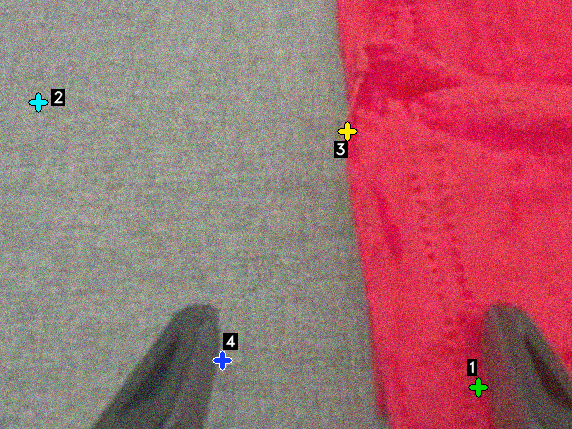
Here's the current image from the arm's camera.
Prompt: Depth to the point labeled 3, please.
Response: The point labeled 3 appears at a camera distance of 13.6 cm.

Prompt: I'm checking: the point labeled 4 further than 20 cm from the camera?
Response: nope

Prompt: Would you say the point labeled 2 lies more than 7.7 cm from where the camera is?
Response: yep

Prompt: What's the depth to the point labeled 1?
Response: The image puts the point labeled 1 at a depth of 11.0 cm.

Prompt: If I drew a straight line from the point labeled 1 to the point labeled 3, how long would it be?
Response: The Euclidean distance from the point labeled 1 to the point labeled 3 measures 5.7 cm.

